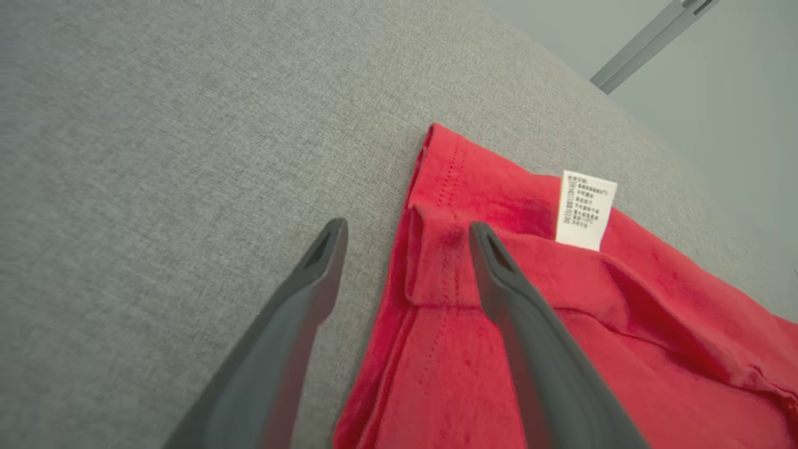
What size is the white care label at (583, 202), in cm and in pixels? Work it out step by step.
Actual size ≈ 3.0 cm
Edge pixels: (573, 245), (591, 175)
Size in pixels = √((591 - 573)² + (245 - 175)²) = 72 px
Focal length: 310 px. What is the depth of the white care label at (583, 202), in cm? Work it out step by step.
Distance = focal length × actual size / size in pixels = 310 × 3.0 / 72 = 12.9 cm
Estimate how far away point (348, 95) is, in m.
0.151
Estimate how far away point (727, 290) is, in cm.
18.7
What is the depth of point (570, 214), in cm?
12.9
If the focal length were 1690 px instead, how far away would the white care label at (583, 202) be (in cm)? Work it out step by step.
Distance = focal length × actual size / size in pixels = 1690 × 3.0 / 72 = 70.4 cm
